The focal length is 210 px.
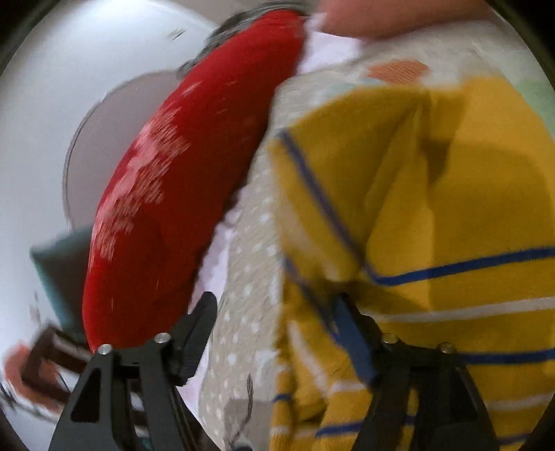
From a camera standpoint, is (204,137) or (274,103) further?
(274,103)

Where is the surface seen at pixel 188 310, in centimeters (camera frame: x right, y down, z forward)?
(-17.9, 15.0, 40.4)

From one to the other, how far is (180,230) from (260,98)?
279 mm

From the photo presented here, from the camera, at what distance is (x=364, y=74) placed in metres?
0.207

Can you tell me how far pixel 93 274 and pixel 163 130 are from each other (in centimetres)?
28.0

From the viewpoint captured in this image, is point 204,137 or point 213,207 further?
point 213,207

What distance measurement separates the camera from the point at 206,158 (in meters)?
0.305

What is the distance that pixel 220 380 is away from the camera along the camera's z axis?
9.46 inches

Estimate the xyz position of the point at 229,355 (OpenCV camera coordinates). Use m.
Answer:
(-0.057, 0.151, 0.244)

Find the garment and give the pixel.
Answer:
(451,208)

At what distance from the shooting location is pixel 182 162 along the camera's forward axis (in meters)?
0.290

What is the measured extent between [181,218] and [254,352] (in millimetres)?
232

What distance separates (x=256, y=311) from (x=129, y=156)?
0.327 metres

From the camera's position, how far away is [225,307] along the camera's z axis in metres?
0.284

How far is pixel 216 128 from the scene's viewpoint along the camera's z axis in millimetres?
300

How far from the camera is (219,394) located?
0.755 feet

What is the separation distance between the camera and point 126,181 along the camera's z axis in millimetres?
278
